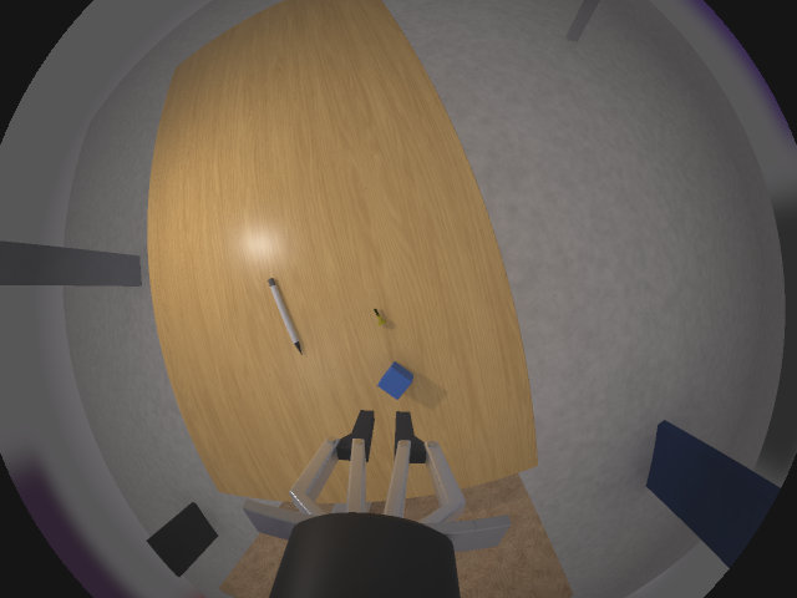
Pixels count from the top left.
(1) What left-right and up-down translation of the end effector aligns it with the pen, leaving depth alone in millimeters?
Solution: Shift it 164 millimetres left and 9 millimetres up.
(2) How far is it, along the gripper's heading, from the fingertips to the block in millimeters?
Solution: Looks like 158 millimetres.
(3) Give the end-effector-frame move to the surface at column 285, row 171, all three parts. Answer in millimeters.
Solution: 181 millimetres left, 235 millimetres up and 265 millimetres forward, gripper frame.
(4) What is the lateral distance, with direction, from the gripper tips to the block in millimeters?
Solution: For the block: 4 millimetres right.
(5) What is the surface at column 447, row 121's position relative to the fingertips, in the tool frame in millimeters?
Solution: The fingertips need to go 81 millimetres right, 308 millimetres up and 257 millimetres forward.
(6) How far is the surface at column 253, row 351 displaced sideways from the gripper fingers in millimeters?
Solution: It comes to 233 millimetres left.
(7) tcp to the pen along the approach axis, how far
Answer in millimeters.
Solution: 210 millimetres forward.
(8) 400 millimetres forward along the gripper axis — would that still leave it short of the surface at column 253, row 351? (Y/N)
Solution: N
